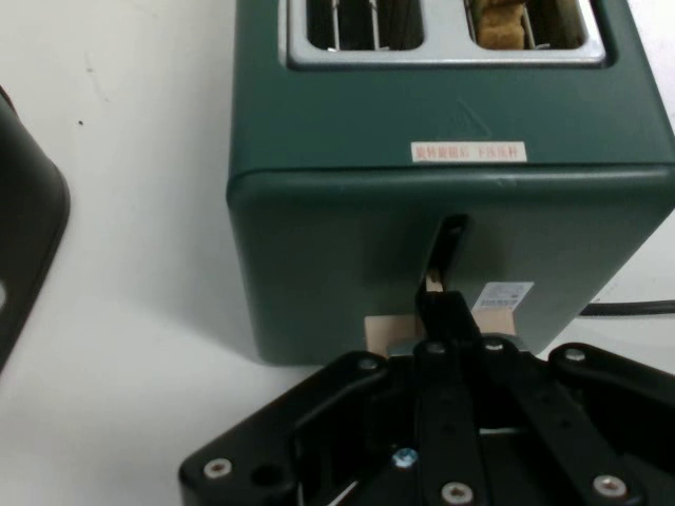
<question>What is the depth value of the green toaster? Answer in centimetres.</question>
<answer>17.2</answer>
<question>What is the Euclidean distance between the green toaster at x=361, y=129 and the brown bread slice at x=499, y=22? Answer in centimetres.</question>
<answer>6.8</answer>
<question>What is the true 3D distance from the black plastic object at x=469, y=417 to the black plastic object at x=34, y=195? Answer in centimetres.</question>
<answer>25.0</answer>
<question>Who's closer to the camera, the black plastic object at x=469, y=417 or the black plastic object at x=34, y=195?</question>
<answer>black plastic object at x=469, y=417</answer>
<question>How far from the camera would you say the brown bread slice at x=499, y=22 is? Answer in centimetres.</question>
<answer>20.4</answer>
